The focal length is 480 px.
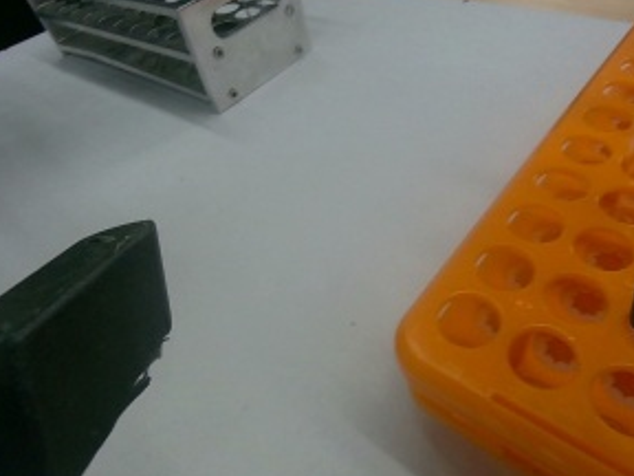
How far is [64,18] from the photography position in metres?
0.425

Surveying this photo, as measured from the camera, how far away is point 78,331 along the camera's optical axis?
69 millimetres

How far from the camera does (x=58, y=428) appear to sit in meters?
0.065

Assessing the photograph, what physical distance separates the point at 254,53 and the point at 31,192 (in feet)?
0.570

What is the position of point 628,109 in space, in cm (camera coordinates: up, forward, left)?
(5.2, 18.2, -12.6)

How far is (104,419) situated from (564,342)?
111mm

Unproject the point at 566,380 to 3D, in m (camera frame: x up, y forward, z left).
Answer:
(-0.037, 0.118, -0.065)

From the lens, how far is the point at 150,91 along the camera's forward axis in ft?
1.291

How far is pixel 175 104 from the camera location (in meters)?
0.370

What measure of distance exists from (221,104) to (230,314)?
7.12 inches

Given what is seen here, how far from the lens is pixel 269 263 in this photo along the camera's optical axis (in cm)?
23.6

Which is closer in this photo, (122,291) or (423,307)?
(122,291)

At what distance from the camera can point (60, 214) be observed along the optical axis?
11.91 inches

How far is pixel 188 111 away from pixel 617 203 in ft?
0.968

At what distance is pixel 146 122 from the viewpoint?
1.185ft

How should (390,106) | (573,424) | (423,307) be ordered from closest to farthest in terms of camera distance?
(573,424) < (423,307) < (390,106)

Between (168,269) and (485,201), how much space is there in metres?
0.163

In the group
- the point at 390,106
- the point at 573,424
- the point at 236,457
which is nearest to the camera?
the point at 573,424

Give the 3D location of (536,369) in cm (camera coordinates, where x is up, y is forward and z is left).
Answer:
(-3.5, 12.4, -5.9)

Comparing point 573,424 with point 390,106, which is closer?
point 573,424

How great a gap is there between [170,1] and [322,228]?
184 mm

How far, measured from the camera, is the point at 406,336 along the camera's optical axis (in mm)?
137

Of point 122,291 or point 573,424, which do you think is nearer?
point 122,291
